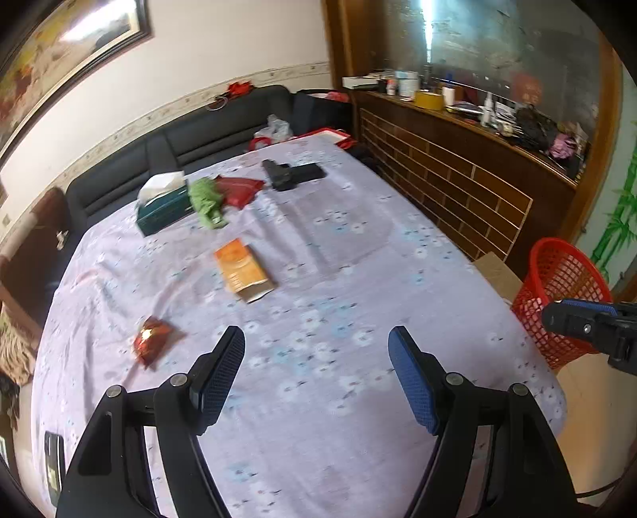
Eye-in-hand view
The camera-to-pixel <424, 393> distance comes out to 0.071 metres.
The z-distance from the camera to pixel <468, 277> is 0.285 metres.
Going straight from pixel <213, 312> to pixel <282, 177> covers 0.316 metres.
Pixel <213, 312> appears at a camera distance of 0.301 metres.
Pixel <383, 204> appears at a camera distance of 0.408 metres.
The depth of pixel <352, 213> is 0.406 metres.
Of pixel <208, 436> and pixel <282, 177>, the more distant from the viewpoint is pixel <282, 177>.
